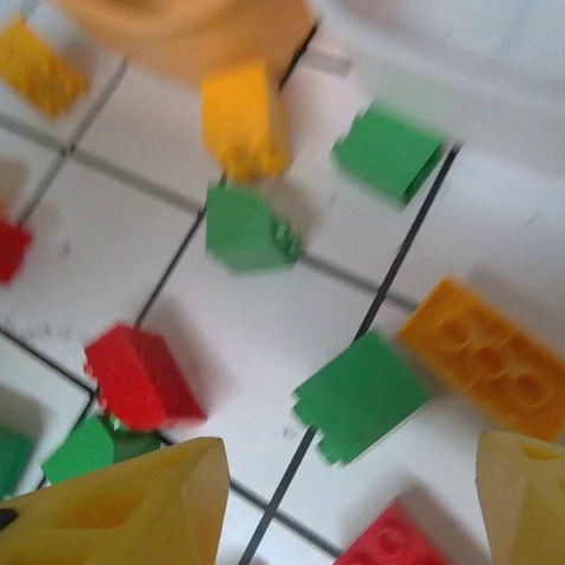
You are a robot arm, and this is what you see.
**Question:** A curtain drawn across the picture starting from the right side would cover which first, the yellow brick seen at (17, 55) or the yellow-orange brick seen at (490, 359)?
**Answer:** the yellow-orange brick

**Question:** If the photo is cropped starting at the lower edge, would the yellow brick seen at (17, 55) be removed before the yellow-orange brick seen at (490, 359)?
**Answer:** no

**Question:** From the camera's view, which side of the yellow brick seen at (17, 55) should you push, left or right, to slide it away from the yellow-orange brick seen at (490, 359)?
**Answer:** right

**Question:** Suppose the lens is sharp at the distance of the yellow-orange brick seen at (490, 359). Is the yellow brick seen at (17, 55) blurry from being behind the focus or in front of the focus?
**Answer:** behind the focus

